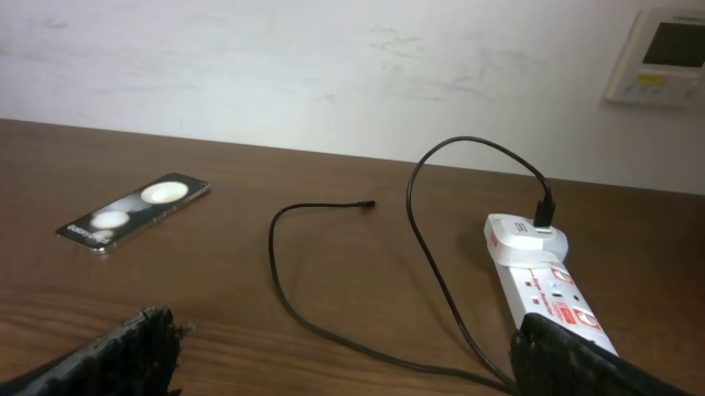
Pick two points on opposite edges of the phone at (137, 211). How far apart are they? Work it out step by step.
Actual size: about 16.5 cm
Endpoints: (76, 243), (201, 180)
Apparent size = sqrt((201 - 76)^2 + (243 - 180)^2) = 140 px
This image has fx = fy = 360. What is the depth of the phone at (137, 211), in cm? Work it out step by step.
Depth = focal length * actual size / apparent size = 360 * 16.5 / 140 = 42.4 cm
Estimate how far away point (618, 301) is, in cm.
35.5
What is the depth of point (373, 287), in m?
0.350
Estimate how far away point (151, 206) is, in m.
0.438
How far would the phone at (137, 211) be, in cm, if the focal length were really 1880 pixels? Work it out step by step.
Depth = focal length * actual size / apparent size = 1880 * 16.5 / 140 = 221.6 cm
